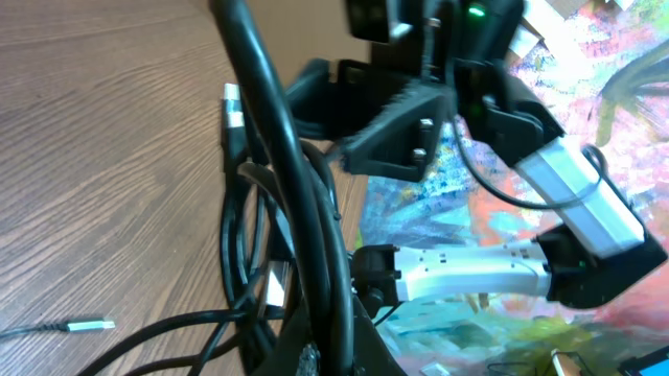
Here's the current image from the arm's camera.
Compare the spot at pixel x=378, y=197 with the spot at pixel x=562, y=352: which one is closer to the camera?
The spot at pixel x=378, y=197
